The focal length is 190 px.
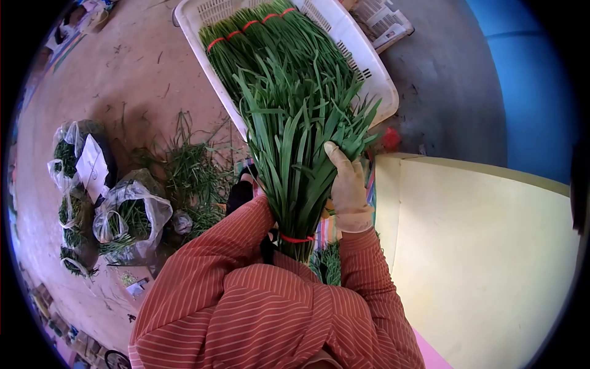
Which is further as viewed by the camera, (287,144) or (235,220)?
(235,220)

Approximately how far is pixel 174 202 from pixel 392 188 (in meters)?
1.41

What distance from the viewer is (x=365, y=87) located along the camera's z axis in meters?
0.55

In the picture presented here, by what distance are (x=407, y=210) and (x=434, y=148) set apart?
0.83 metres

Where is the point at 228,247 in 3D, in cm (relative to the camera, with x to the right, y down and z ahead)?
(-12.0, 10.5, 30.0)

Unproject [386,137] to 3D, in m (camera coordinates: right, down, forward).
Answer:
(0.622, -0.344, 1.186)

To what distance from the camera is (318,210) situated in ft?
1.21

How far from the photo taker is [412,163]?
892 mm

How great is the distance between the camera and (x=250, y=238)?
34.3cm

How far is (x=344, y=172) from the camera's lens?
0.30 metres

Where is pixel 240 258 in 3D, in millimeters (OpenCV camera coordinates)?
(-103, 130, 314)

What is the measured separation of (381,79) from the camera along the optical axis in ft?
1.54

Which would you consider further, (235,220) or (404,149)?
(404,149)

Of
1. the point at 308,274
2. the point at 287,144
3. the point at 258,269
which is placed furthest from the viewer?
the point at 308,274

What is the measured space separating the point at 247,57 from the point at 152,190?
2.962ft

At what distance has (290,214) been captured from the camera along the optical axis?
0.37m

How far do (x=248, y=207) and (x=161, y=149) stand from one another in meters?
1.00

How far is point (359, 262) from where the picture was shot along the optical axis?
30.3 cm

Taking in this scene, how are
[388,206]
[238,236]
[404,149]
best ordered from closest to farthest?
[238,236], [388,206], [404,149]

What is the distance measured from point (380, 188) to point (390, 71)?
0.94 m

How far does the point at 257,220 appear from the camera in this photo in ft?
1.20

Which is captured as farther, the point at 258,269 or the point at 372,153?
the point at 372,153

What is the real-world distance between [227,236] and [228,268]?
6.5 cm
